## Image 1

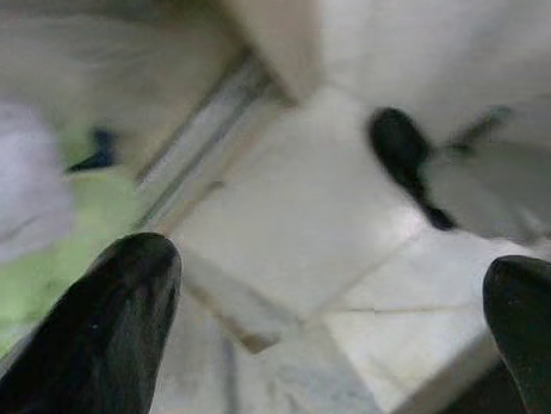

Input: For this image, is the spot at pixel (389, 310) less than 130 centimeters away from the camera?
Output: yes
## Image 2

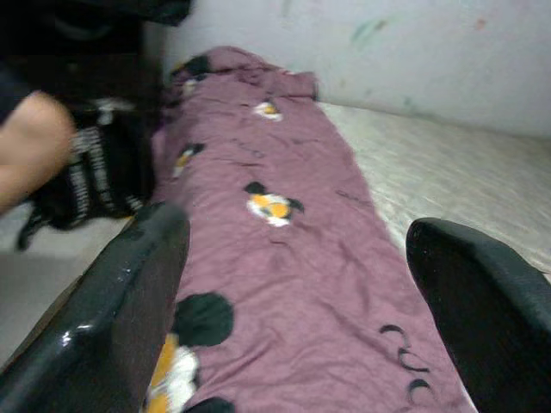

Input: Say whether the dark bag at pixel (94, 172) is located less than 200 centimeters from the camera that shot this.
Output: yes
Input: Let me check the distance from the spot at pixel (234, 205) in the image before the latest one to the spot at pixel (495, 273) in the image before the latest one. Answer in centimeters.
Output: 60.1 centimeters
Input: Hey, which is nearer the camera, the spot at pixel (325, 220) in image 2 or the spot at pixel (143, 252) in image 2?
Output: the spot at pixel (143, 252) in image 2
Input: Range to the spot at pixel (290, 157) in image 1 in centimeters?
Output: 66.9 centimeters
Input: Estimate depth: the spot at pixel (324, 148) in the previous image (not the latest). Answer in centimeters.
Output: 66.3 centimeters
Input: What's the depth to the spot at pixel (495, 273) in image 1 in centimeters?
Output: 9.8 centimeters
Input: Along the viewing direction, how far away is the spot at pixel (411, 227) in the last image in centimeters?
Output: 10.1 centimeters
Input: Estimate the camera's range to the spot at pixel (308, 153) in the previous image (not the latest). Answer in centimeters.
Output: 66.6 centimeters
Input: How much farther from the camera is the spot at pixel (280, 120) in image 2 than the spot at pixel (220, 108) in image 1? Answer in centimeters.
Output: 41.9 centimeters
